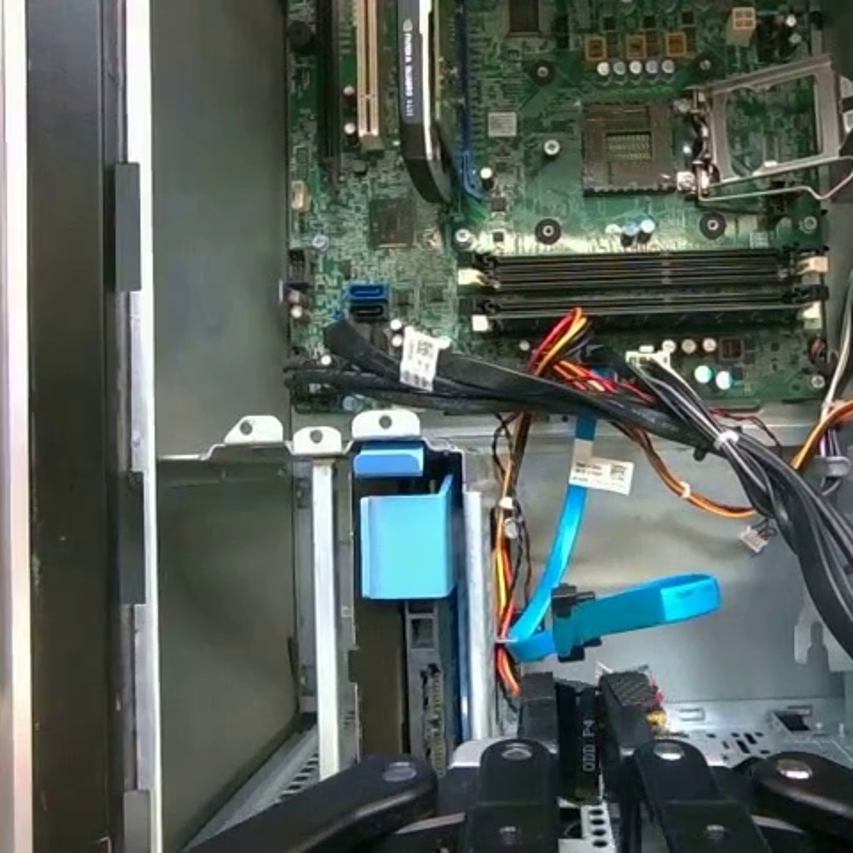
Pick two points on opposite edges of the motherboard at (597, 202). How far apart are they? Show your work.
Physical size ≈ 24.5 cm
Edge pixels: (288, 198), (823, 205)
Size in the image = √((823 - 288)² + (205 - 198)²) = 535 px
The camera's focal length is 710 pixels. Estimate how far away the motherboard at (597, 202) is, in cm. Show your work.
Depth = focal length · physical size / size in the image = 710 · 24.5 / 535 = 32.5 cm
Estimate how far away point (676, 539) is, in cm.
33.3
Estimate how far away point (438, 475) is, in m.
0.192
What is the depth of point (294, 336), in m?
0.324
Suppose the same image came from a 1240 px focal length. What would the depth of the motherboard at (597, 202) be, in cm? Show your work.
Depth = focal length · physical size / size in the image = 1240 · 24.5 / 535 = 56.8 cm
